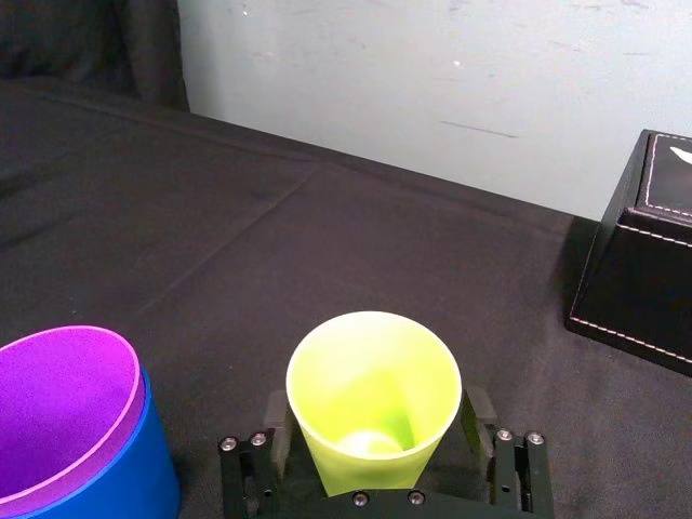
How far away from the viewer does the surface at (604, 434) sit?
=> Estimated at 23 cm.
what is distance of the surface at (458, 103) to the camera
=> Roughly 65 cm.
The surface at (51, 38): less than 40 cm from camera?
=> no
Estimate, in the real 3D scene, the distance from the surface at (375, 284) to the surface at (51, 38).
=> Close to 70 cm.
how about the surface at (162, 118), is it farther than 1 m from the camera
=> no
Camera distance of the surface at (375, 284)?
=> It's about 32 cm away.
